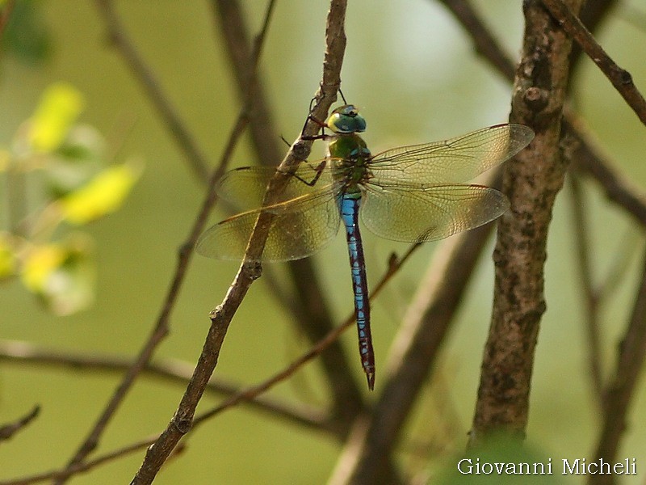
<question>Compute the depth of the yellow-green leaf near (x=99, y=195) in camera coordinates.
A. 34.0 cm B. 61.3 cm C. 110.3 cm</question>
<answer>A</answer>
